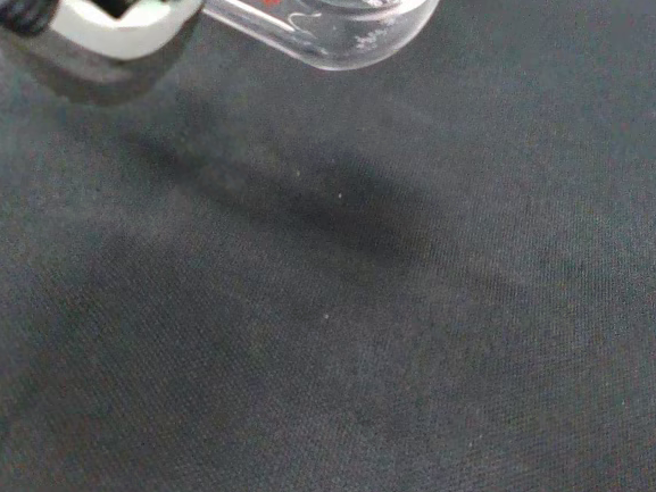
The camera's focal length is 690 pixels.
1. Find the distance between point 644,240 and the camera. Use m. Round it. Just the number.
0.16
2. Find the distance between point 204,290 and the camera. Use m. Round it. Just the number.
0.13
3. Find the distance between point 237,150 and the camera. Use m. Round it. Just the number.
0.15
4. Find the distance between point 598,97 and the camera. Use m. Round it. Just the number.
0.20
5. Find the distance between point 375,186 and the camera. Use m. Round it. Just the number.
0.16
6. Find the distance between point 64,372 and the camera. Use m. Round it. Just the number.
0.11
